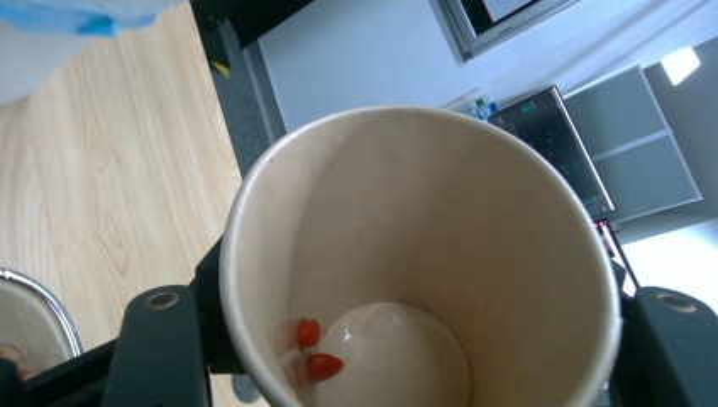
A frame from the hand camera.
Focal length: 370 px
is the cup near (441, 211) closer than 20 centimetres to the camera Answer: yes
Camera-to-surface at (532, 199) range, in centimeters? Answer: about 8.7 centimetres
i need the depth for the surface at (688, 77)
(in centimeters) Answer: about 215.1 centimetres
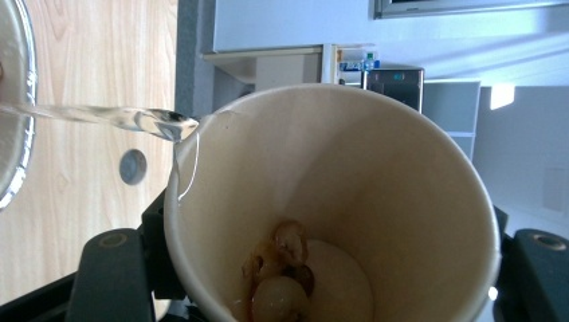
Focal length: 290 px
is the tan paper cup near (336, 201) closer than 6 centimetres to the camera Answer: no
Camera-to-surface at (376, 82) range, in centimeters? Answer: about 177.2 centimetres
i need the depth for the surface at (59, 291)
(in centimeters) Answer: about 6.3 centimetres
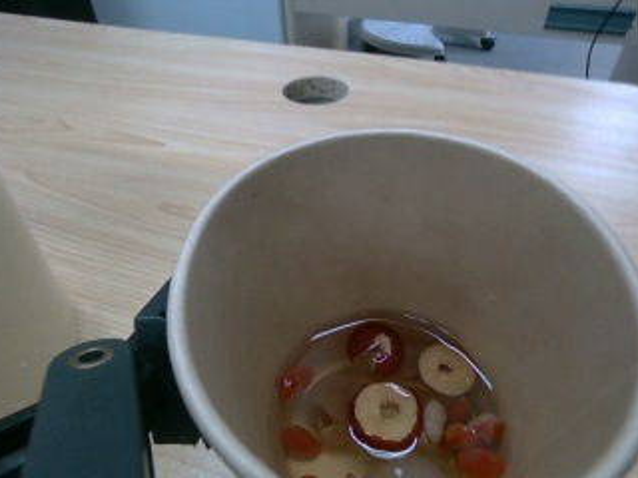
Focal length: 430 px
is the cup near (421, 247) closer than 6 centimetres to the camera Answer: no
Camera-to-surface at (379, 439) range, in centimeters? Answer: about 10.3 centimetres
i need the depth for the surface at (254, 279)
(in centimeters) Answer: about 9.7 centimetres
